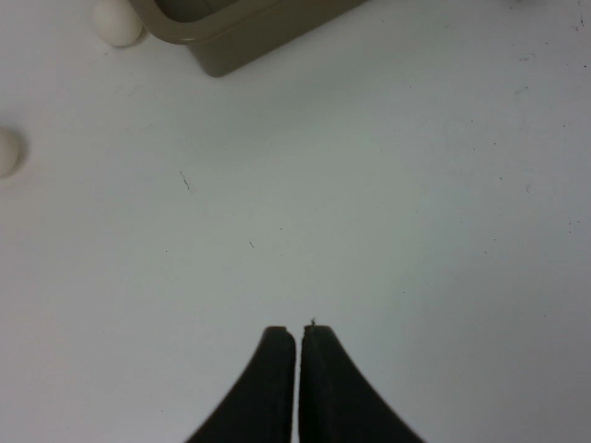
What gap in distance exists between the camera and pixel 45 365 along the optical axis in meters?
0.36

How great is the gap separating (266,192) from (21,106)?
0.21 meters

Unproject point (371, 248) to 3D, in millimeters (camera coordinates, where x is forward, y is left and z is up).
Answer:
(389, -53, -19)

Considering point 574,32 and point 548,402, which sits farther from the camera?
point 574,32

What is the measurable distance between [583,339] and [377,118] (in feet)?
0.69

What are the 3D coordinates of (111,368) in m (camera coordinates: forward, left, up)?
(0.362, 0.121, -0.097)

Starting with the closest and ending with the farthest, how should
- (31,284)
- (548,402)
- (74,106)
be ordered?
(548,402), (31,284), (74,106)

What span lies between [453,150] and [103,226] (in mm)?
263

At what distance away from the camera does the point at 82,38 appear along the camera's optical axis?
467mm

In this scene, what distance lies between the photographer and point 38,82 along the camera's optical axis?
451 millimetres

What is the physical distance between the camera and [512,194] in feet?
1.32

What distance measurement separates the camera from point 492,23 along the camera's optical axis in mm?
462

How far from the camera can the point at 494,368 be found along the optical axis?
1.170 feet

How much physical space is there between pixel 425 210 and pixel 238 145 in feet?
0.48

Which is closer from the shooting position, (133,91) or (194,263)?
(194,263)

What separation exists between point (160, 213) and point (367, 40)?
0.22 meters

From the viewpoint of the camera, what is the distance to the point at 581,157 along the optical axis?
1.353 ft

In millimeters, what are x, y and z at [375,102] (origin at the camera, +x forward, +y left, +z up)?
(435, -62, 93)

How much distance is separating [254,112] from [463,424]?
0.27 meters

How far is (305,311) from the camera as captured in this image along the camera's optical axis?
37.3 cm

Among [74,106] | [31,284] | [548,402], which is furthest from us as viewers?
[74,106]

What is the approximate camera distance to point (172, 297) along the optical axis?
38.0 cm

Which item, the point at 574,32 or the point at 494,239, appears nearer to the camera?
the point at 494,239
